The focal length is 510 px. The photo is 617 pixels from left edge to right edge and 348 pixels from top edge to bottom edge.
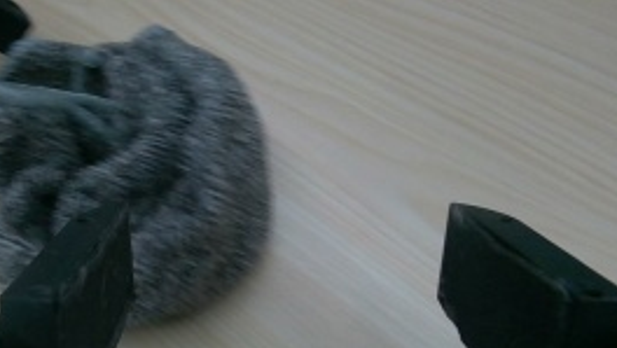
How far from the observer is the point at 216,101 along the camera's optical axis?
0.18 meters

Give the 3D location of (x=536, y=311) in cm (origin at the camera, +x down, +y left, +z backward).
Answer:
(2.0, -3.3, -7.8)

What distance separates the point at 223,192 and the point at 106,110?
0.06 m

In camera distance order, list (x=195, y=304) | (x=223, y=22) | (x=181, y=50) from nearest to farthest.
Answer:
(x=195, y=304)
(x=181, y=50)
(x=223, y=22)

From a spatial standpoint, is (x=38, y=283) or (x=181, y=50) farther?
(x=181, y=50)

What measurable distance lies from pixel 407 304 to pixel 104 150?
4.75 inches

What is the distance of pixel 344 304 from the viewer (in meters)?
0.18

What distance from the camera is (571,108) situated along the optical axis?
251mm

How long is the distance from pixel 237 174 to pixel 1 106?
3.20 inches

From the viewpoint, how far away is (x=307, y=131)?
0.23 metres

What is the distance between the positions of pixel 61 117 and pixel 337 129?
0.380 ft

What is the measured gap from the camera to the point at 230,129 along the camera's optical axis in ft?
0.57

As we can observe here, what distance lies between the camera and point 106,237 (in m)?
0.08

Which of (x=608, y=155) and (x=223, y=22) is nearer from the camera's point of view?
(x=608, y=155)

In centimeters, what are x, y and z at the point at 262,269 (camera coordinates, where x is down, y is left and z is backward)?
(3.5, 1.7, -18.5)

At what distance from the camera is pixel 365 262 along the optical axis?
0.19m

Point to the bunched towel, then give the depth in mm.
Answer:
(127, 190), 161 mm

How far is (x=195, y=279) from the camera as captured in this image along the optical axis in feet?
0.53
